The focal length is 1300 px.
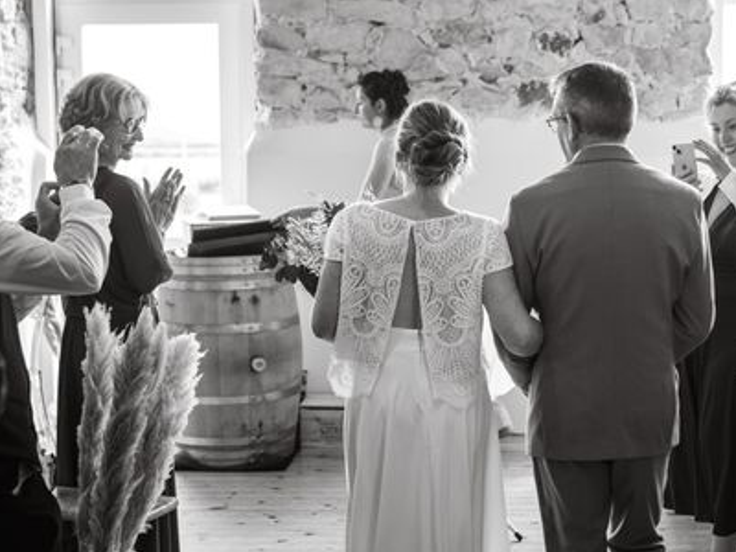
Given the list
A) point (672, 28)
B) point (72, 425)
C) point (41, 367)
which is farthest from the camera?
point (672, 28)

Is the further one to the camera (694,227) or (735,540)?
(735,540)

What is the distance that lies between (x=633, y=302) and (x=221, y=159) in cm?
449

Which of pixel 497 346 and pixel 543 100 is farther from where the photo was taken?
pixel 543 100

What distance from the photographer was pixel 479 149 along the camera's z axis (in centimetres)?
667

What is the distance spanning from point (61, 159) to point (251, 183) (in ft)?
13.2

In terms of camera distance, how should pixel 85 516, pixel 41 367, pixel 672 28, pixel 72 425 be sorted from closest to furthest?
pixel 85 516 → pixel 72 425 → pixel 41 367 → pixel 672 28

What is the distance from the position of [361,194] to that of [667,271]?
132 inches

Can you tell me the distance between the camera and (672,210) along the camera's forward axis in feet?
9.64

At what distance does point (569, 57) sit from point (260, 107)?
163cm

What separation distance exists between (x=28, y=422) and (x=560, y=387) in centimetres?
117

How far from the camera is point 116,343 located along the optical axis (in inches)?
106

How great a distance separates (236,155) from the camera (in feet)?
23.3

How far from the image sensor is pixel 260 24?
6714 mm

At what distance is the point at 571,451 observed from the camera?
2.94 m

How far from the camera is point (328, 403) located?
6.54 m

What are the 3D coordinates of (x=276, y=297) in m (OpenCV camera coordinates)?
(-0.40, 0.09, 5.76)

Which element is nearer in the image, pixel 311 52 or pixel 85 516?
pixel 85 516

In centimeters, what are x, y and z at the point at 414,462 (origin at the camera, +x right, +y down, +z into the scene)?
(11, 44, 304)

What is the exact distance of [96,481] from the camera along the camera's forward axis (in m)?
2.63

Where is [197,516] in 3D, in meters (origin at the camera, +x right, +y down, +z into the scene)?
(-0.70, 0.99, 5.34)

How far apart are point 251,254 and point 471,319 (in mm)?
2805

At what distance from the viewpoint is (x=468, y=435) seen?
305 centimetres
